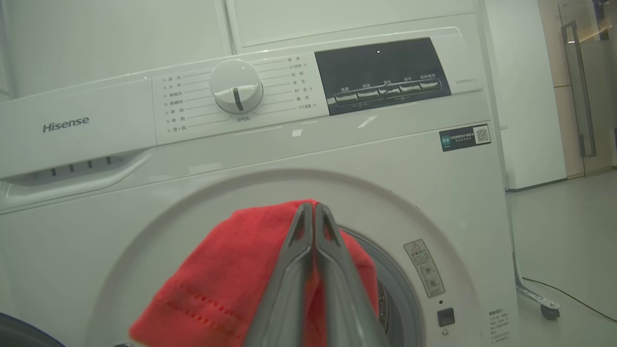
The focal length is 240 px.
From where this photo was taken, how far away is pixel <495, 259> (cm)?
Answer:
Approx. 27.6cm
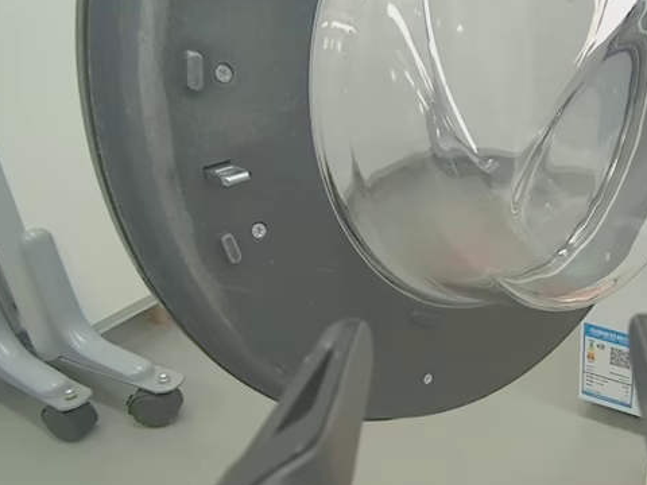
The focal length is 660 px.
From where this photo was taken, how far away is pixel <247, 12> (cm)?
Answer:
Approx. 28.8cm
